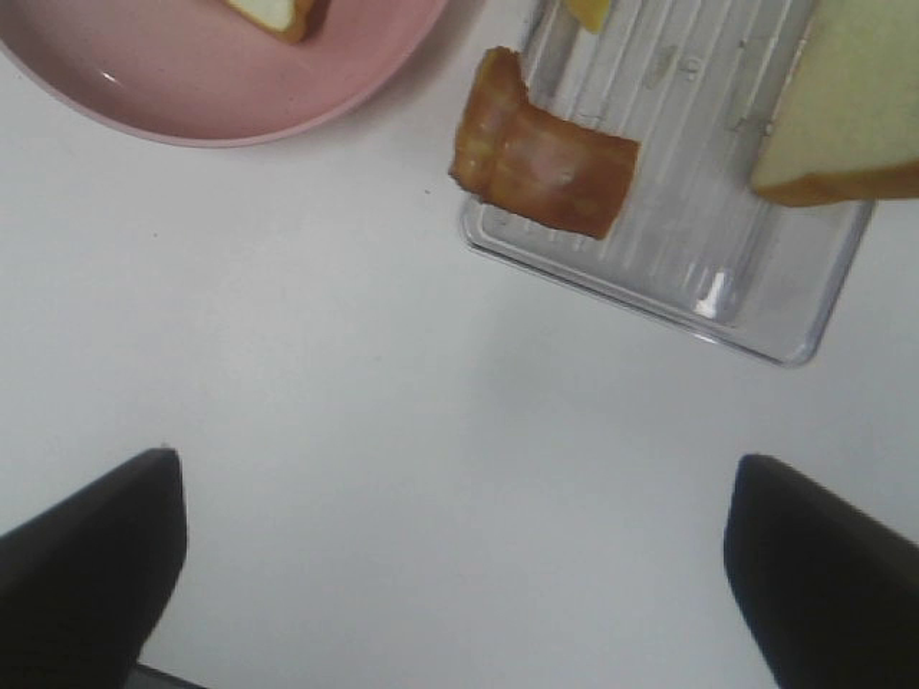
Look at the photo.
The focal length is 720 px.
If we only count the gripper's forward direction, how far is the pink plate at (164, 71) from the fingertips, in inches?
8.2 inches
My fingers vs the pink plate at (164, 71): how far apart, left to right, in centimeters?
left 11.5 centimeters
